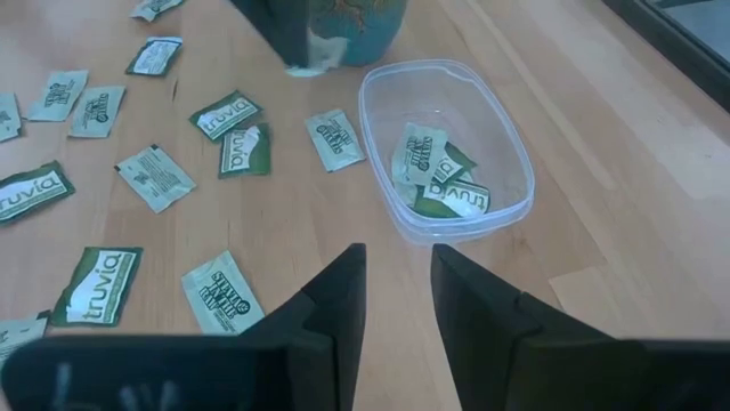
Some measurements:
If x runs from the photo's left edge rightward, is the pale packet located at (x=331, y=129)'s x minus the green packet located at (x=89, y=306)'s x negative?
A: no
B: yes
A
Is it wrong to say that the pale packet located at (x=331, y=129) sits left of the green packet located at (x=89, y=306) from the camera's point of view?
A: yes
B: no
A
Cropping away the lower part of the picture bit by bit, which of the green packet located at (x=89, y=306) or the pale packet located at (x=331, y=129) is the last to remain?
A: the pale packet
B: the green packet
A
